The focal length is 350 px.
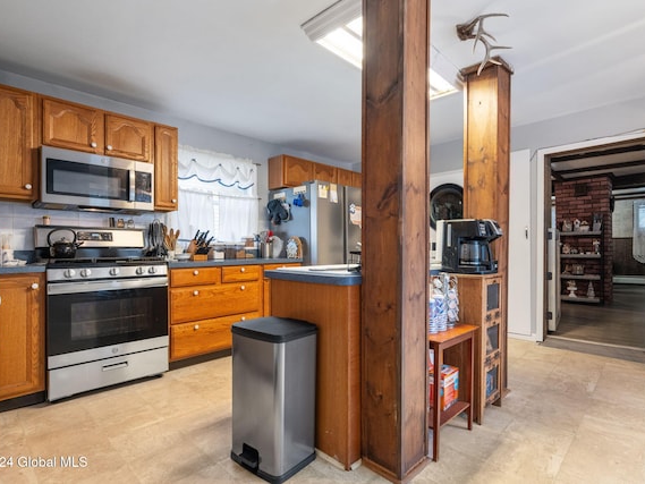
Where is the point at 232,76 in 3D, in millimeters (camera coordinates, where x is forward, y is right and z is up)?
(2810, -707, 1315)

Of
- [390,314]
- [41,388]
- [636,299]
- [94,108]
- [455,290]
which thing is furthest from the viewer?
[636,299]

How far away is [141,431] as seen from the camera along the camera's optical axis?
1.99 m

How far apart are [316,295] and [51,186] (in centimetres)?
228

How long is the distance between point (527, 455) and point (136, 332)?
268 centimetres

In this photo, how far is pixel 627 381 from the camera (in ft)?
8.35

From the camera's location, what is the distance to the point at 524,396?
234 cm

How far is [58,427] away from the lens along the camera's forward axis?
2061 millimetres

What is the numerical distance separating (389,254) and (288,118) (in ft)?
8.61

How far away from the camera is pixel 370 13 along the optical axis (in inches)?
62.1

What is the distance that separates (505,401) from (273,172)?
11.1 ft

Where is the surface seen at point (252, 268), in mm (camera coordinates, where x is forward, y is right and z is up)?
(3495, -690, -258)

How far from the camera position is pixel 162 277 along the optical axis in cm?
289

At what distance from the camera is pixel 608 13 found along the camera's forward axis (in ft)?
6.44

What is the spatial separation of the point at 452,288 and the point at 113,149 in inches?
113

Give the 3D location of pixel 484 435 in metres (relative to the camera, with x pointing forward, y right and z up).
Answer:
(1.86, 0.88, -1.05)

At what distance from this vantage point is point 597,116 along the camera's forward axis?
3342mm

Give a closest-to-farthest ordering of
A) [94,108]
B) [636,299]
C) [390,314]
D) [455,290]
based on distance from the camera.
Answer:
[390,314], [455,290], [94,108], [636,299]

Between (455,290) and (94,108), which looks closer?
(455,290)

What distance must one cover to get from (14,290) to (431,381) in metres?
2.64

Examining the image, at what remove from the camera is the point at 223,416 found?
2.14 m

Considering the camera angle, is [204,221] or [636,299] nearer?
[204,221]

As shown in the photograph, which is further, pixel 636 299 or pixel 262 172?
pixel 636 299
